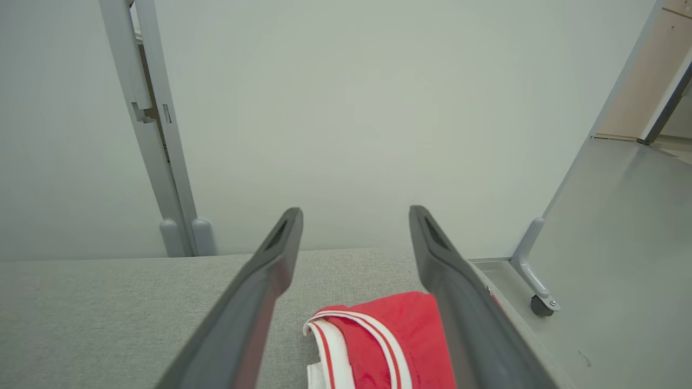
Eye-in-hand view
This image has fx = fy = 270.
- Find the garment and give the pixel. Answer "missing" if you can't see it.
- (400, 335)
